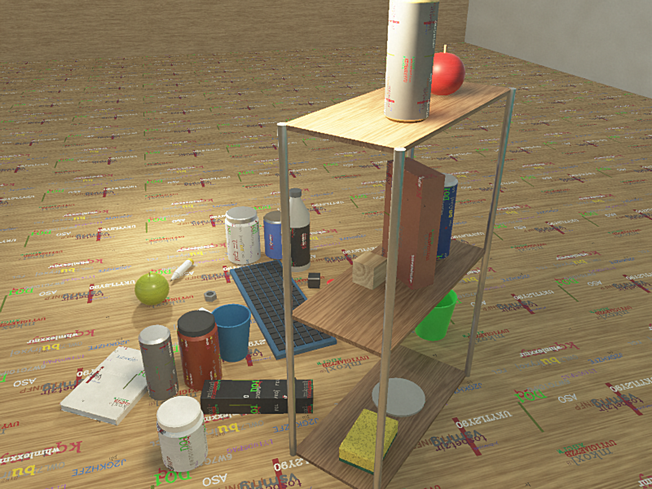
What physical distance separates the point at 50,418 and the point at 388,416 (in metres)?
0.58

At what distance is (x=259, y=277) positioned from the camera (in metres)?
1.34

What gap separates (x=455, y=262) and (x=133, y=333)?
27.11 inches

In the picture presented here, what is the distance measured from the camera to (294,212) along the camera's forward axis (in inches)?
52.41

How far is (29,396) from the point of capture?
1011 millimetres

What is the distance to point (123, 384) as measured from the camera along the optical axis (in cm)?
102.1

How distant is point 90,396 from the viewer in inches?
39.10

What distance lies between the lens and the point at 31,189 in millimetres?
1862

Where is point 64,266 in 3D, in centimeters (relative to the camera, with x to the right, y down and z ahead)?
(-66.1, 5.5, 142.1)

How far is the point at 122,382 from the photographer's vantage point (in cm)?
102.5

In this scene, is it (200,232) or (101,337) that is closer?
(101,337)

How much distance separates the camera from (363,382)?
1.04 m

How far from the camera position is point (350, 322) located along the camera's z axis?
75.5cm

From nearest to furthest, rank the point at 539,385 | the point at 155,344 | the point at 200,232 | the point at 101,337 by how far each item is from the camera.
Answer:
the point at 155,344 → the point at 539,385 → the point at 101,337 → the point at 200,232

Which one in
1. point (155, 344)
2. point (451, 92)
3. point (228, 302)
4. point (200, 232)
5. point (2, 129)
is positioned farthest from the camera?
point (2, 129)

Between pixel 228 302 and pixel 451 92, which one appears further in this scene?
pixel 228 302

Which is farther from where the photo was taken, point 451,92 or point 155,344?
point 155,344

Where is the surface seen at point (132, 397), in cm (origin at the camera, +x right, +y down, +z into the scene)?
(-34.2, 27.0, 99.2)

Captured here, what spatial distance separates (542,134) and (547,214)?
2.806 ft

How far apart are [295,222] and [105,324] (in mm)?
477

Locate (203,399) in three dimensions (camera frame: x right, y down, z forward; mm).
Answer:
(-209, 265, 958)

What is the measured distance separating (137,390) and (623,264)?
120.2cm

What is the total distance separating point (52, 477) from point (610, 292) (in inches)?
47.56
